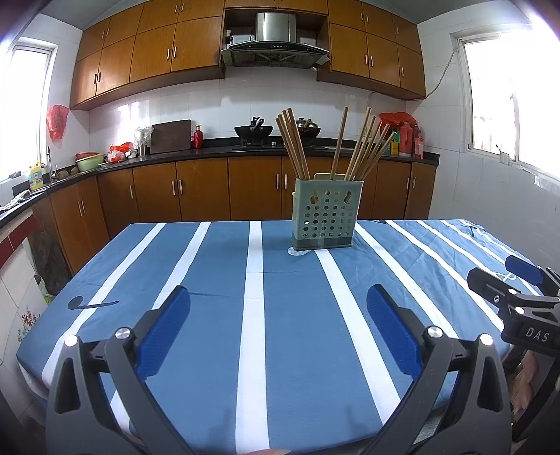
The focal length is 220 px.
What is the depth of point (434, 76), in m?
1.31
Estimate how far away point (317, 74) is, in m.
1.67
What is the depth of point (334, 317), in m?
0.26
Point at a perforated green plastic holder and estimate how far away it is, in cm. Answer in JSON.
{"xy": [325, 206], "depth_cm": 39.8}
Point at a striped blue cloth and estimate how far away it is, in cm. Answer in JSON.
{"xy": [279, 356], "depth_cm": 20.5}
